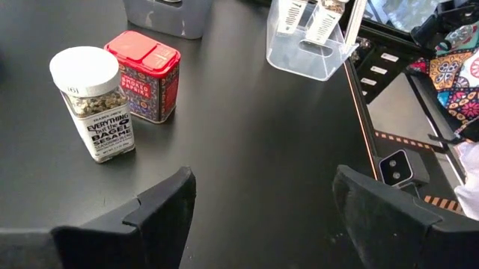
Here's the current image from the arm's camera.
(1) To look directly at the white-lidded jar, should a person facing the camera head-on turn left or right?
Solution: right
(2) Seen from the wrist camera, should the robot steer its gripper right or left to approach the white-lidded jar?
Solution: left
